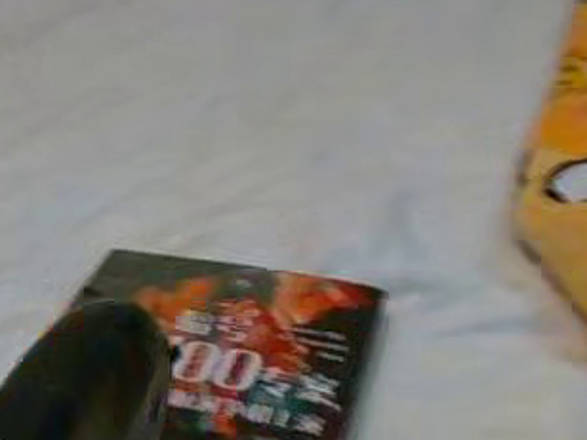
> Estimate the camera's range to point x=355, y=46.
approximately 719 millimeters
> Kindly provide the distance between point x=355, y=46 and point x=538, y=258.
approximately 357 millimeters
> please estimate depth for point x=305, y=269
approximately 411 millimeters
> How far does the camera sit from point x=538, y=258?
approximately 418 millimeters
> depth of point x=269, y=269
approximately 394 millimeters
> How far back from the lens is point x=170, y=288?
approximately 384 millimeters
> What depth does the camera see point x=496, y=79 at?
approximately 650 millimeters
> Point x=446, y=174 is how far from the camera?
approximately 506 millimeters
